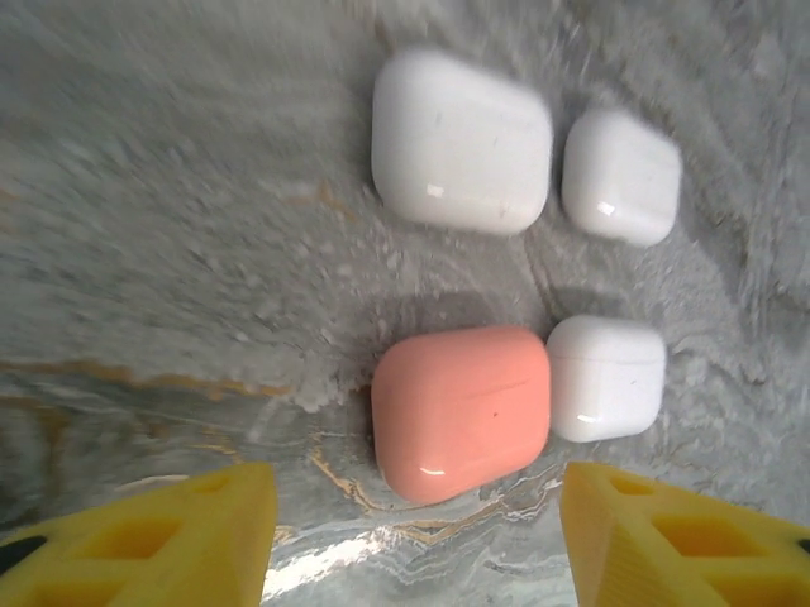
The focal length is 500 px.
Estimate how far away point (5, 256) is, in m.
0.090
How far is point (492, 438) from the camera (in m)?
0.134
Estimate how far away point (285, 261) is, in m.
0.122
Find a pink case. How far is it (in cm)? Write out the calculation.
Pixel: (461, 411)
Opposite edges: (454, 331), (471, 489)
Apparent size = √((471 - 454)² + (489 - 331)²) = 159 px
Real size ≈ 4.3 cm
Distance from the camera = focal length × real size / apparent size = 500 × 4.3 / 159 = 13.5 cm
